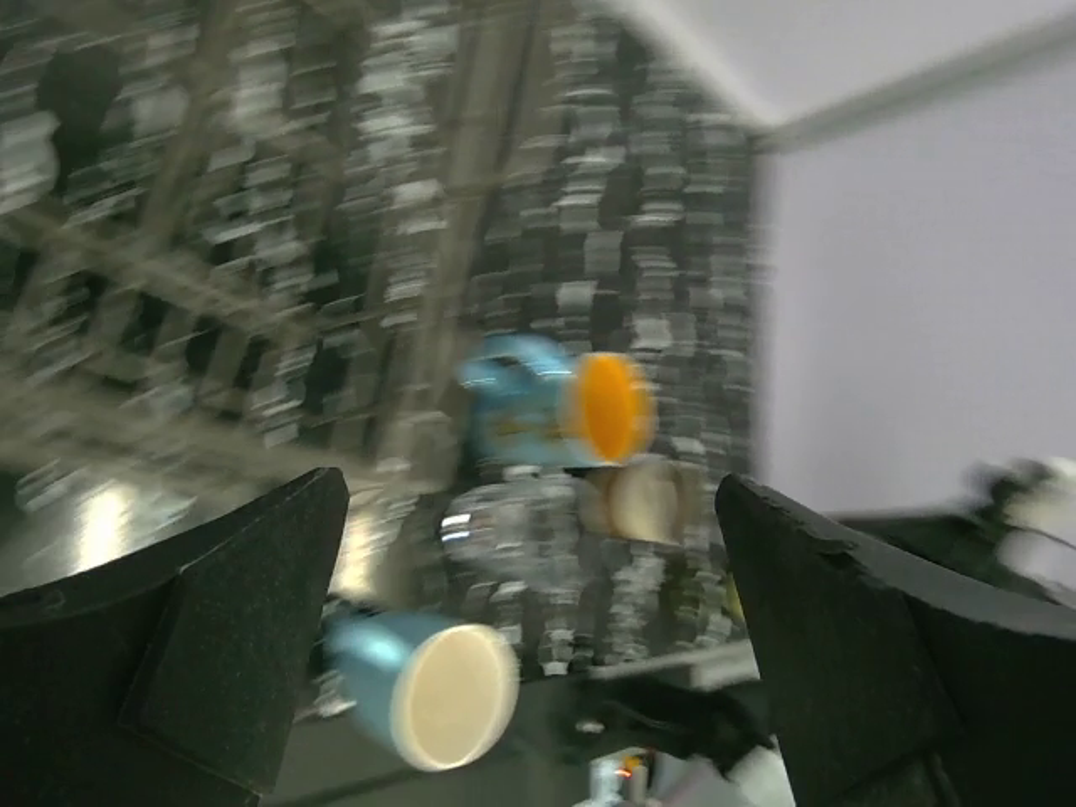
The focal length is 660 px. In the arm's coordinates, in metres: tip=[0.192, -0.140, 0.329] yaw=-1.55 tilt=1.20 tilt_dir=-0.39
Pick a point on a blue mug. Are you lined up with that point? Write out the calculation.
Blue mug: at (550, 407)
Spot straight below the gripper: (126, 502)
Error right in the image ≈ 0.228 m
Error up in the image ≈ 0.072 m
Image right, in the arm's axes = (cos(yaw), sin(yaw)) = (cos(-1.55), sin(-1.55)) = (0.021, -1.000)
Image up, in the arm's axes = (-sin(yaw), cos(yaw)) = (1.000, 0.021)
Move = error right × image right + error up × image up = 0.228 × (0.021, -1.000) + 0.072 × (1.000, 0.021) = (0.077, -0.226) m
Target = tip + move = (0.192, -0.140) + (0.077, -0.226) = (0.269, -0.366) m
Distance to move = √(0.077² + (-0.226)²) = 0.239 m
Lined up (within 0.02 m)? 0.239 ≥ 0.02, so no
